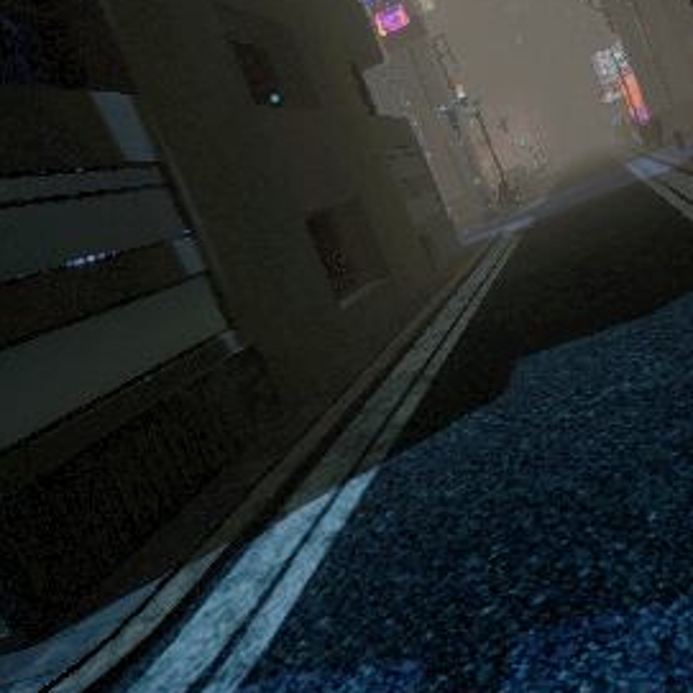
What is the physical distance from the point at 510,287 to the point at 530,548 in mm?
7726

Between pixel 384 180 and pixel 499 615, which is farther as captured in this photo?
pixel 384 180

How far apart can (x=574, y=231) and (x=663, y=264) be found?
6.32 m

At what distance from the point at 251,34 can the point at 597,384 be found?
9974mm

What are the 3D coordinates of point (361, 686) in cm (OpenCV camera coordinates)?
(6, 121, 299)

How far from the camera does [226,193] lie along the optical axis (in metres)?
9.11

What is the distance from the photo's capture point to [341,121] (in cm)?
1440

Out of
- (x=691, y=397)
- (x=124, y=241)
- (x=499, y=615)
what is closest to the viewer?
(x=499, y=615)

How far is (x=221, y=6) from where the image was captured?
1115cm

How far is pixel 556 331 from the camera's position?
23.6 feet

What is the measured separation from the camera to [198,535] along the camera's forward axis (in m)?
5.50

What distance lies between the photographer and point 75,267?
20.8 feet

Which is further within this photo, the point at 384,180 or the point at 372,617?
the point at 384,180

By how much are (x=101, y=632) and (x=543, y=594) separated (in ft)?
8.41

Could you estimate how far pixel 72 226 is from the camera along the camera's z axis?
649 centimetres

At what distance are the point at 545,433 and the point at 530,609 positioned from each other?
1870 millimetres

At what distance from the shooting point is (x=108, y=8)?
26.4ft

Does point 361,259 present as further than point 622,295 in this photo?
Yes

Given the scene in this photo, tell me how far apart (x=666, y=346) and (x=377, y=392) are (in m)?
3.20

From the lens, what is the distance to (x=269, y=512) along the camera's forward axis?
5.60m

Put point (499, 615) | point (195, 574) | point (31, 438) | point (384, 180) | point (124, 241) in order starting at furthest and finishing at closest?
point (384, 180) → point (124, 241) → point (31, 438) → point (195, 574) → point (499, 615)

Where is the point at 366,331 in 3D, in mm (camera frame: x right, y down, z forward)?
(306, -246, 11873)

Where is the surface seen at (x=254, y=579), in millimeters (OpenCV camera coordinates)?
(-488, 1234, 4451)
